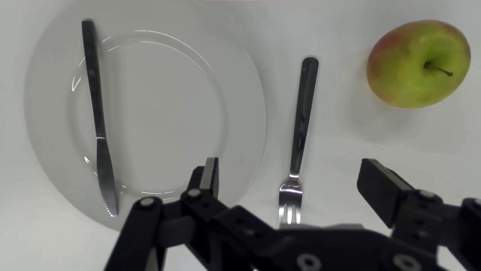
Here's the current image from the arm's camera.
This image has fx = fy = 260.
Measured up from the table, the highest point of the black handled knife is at 0.027 m.
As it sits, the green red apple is 0.067 m tall.
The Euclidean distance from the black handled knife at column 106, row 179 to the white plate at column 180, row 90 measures 0.126 m.
